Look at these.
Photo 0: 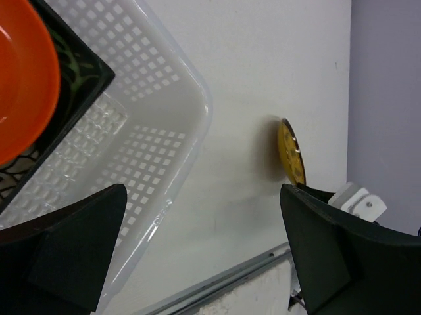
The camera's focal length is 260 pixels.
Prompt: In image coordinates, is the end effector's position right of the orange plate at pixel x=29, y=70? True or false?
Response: True.

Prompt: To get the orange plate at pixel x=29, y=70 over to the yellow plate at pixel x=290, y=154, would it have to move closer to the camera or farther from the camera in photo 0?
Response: Farther.

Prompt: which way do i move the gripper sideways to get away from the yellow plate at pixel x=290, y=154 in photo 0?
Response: Left.

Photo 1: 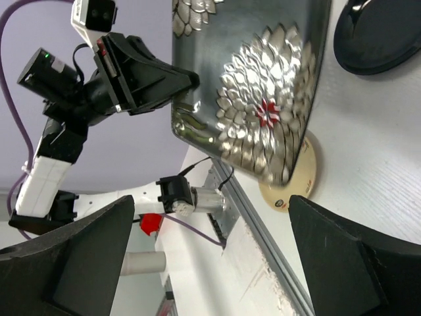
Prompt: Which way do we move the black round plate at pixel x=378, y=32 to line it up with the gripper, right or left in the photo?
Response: Left.

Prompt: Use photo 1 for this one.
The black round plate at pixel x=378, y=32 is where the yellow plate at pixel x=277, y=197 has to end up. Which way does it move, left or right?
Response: Right.

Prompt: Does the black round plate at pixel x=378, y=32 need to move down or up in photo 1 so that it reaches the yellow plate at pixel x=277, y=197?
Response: Down.

